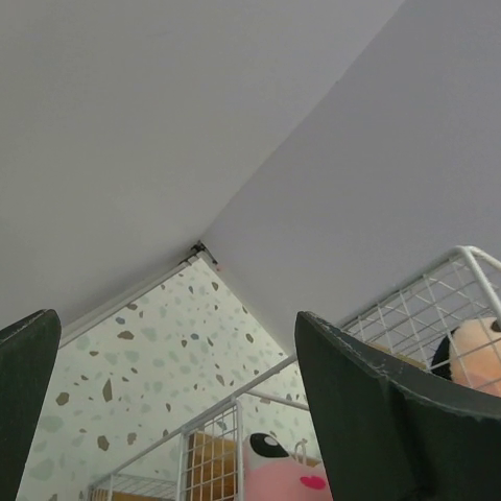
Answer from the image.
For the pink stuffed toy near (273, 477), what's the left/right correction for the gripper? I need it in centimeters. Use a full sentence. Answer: Compared with the fingertips, the pink stuffed toy near (273, 477) sits off to the side by 5.5 cm to the right.
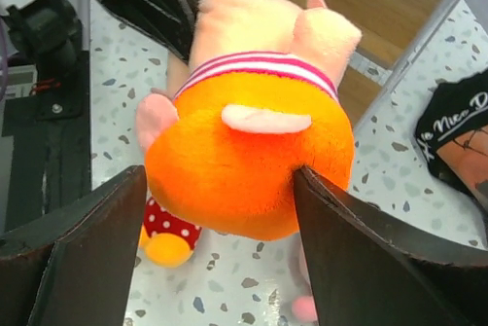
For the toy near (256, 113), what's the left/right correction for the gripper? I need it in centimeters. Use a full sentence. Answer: Compared with the fingertips, the toy near (256, 113) sits off to the side by 1.4 cm to the right.
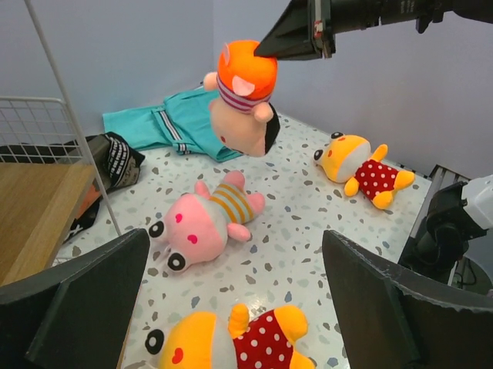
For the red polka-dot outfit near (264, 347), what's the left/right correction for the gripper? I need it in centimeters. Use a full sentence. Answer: Compared with the fingertips, the red polka-dot outfit near (264, 347) sits off to the side by 2.4 cm to the right.
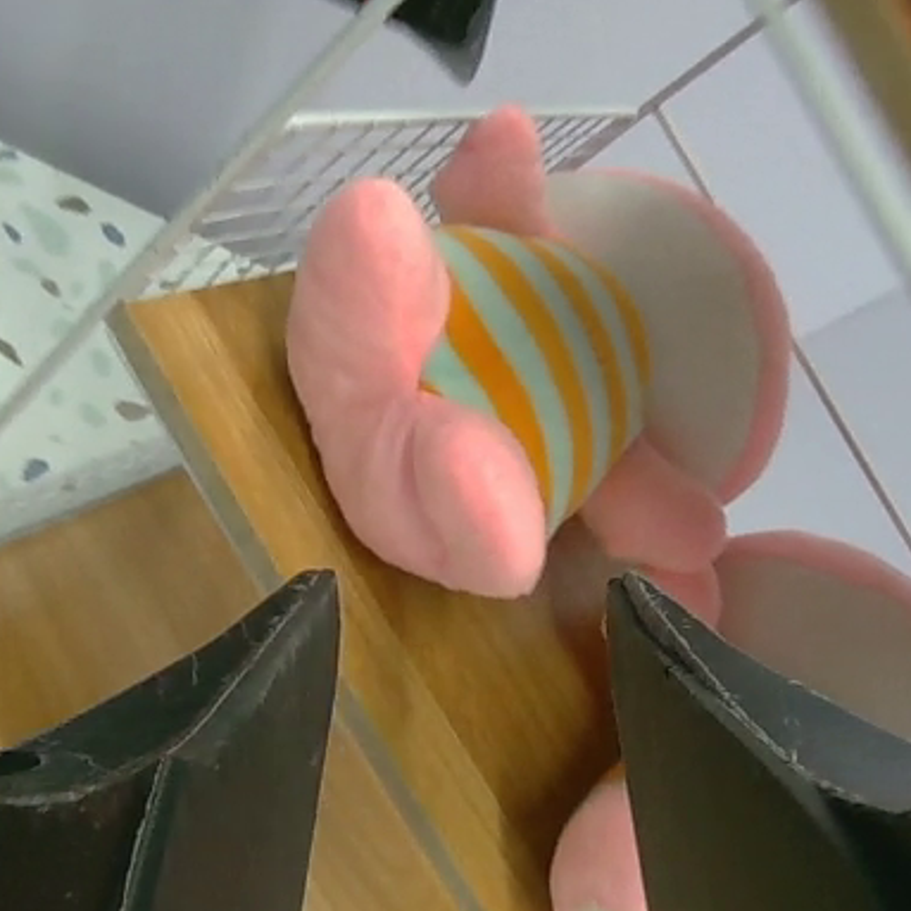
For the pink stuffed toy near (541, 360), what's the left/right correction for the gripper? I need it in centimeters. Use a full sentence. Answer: Compared with the fingertips, the pink stuffed toy near (541, 360) sits off to the side by 1.6 cm to the right.
